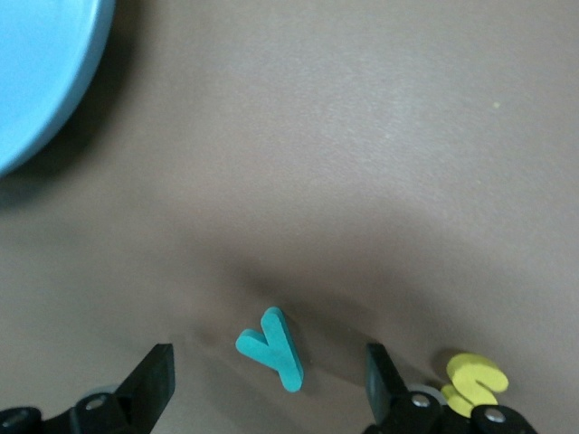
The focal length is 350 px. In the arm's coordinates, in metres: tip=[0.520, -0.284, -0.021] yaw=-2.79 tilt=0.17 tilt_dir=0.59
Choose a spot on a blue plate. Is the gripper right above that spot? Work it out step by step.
Blue plate: at (52, 40)
Spot straight below the gripper: (270, 353)
Error right in the picture ≈ -0.085 m
Error up in the picture ≈ 0.140 m
Picture right, in the arm's axes = (cos(yaw), sin(yaw)) = (cos(-2.79), sin(-2.79)) = (-0.939, -0.344)
Picture up, in the arm's axes = (-sin(yaw), cos(yaw)) = (0.344, -0.939)
Move = error right * picture right + error up * picture up = -0.085 * (-0.939, -0.344) + 0.140 * (0.344, -0.939) = (0.128, -0.102) m
Target = tip + move = (0.520, -0.284) + (0.128, -0.102) = (0.648, -0.386) m
Distance to move = sqrt(0.128^2 + (-0.102)^2) = 0.164 m
Lined up (within 0.02 m)? 0.164 >= 0.02, so no
